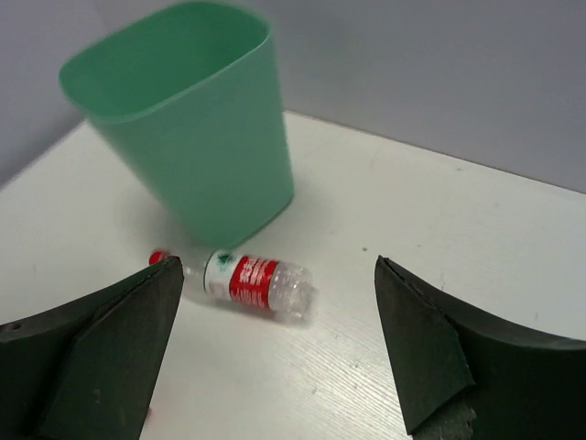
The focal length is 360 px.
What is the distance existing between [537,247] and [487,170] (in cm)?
14.2

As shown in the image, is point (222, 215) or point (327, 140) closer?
point (222, 215)

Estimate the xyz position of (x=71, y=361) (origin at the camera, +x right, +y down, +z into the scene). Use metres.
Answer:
(-0.046, 0.028, 0.074)

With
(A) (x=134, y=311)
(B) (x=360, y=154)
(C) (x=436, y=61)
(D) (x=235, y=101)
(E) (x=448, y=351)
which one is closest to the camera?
(E) (x=448, y=351)

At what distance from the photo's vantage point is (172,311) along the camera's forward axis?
0.451ft

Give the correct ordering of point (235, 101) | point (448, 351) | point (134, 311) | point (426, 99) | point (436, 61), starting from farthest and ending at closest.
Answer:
point (426, 99) > point (436, 61) > point (235, 101) > point (134, 311) > point (448, 351)

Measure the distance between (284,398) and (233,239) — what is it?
8.94 inches

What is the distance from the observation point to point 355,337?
43.3cm

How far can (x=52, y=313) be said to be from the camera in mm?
86

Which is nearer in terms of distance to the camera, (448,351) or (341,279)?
(448,351)

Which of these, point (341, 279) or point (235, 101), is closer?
point (235, 101)

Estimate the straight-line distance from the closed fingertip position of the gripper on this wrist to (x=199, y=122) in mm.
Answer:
259

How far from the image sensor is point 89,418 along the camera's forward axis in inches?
3.19

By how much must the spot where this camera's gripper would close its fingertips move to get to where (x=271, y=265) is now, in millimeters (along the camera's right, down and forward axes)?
(-20, 32, 292)

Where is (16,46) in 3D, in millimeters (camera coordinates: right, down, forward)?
(-538, -348, 691)

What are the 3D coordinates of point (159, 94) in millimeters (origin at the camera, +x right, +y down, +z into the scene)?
(-191, -187, 510)

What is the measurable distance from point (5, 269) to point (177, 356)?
1.202 ft

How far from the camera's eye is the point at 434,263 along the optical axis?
472 mm

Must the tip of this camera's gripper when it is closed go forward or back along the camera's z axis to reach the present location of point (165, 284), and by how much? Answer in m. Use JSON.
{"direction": "back", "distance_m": 0.021}

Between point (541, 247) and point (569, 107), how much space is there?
0.569ft

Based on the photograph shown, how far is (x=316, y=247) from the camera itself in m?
0.517

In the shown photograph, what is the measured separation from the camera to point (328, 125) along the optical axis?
26.20 inches

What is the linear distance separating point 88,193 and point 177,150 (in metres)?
0.396

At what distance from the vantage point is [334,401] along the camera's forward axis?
395 millimetres

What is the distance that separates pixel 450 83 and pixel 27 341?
0.542 metres

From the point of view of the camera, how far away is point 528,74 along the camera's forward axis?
0.425m

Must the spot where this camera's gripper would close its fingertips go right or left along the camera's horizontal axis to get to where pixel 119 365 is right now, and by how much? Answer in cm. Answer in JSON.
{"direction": "left", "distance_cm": 4.0}
